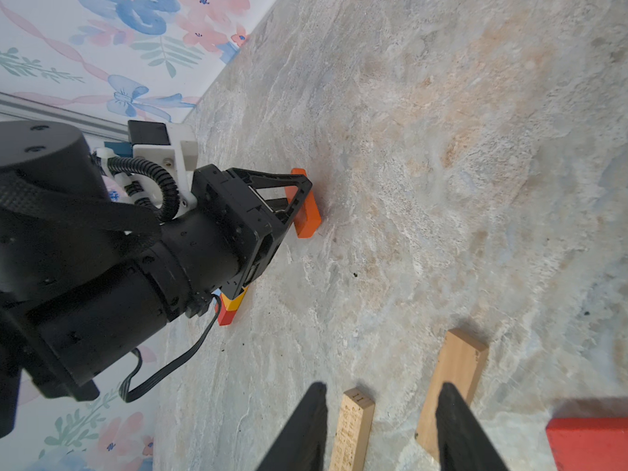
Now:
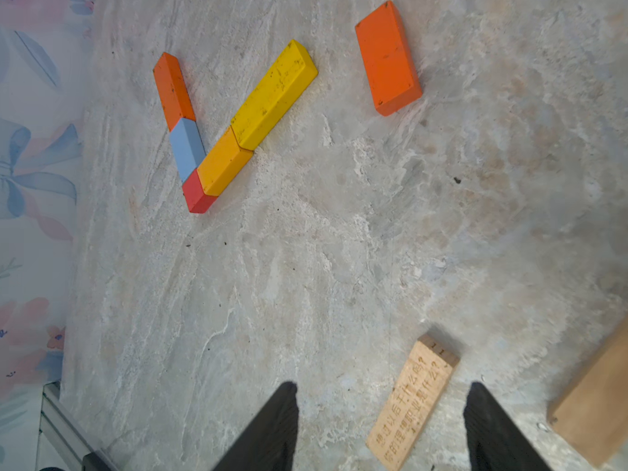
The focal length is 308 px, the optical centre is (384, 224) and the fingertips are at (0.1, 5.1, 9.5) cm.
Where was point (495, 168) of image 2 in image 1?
[372, 263]
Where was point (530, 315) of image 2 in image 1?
[404, 361]
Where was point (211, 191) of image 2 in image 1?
[232, 308]
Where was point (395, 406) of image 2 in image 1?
[338, 447]
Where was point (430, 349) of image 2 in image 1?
[351, 398]
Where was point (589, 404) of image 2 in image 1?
[430, 418]
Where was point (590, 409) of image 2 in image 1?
[431, 422]
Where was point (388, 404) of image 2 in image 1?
[334, 447]
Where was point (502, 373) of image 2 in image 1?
[398, 408]
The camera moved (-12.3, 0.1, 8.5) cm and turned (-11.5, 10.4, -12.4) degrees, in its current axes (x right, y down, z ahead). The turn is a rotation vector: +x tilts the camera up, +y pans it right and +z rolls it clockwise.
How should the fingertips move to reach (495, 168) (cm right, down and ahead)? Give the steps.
Match in image 1: (372, 263)
Lens distortion: small
Without the rotation = (372, 263) rotated by (11.5, -10.4, 12.4) degrees = (314, 192)
Shift in x = 314 - 495 = -181 px
Pixels from centre = 314 - 384 = -70 px
Depth = (focal length * move right - pixels from centre * move ahead) / shift = (308 * (-12.3) - (-70) * 8.5) / (-181) = (-3788.4 - (-595)) / (-181) = -3193.4 / (-181) = 17.6 cm
Right of the camera: about 6.4 cm
Down from the camera: about -3.0 cm
Offset = (right, down, depth) - fingertips = (6.4, -3.0, 17.6) - (0.1, 5.1, 9.5) = (6.3, -8.1, 8.1) cm
Between the fingers? no
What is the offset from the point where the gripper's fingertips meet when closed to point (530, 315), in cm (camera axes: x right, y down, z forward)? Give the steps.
Match in image 1: (404, 361)
Lens distortion: small
Without the rotation = (404, 361) rotated by (11.5, -10.4, 12.4) degrees = (327, 289)
Shift in x = 327 - 530 = -203 px
Pixels from centre = 327 - 384 = -57 px
Depth = (focal length * move right - pixels from centre * move ahead) / shift = (308 * (-12.3) - (-57) * 8.5) / (-203) = (-3788.4 - (-484.5)) / (-203) = -3303.9 / (-203) = 16.3 cm
Right of the camera: about 7.8 cm
Down from the camera: about 4.5 cm
Offset = (right, down, depth) - fingertips = (7.8, 4.5, 16.3) - (0.1, 5.1, 9.5) = (7.7, -0.6, 6.8) cm
Between the fingers? no
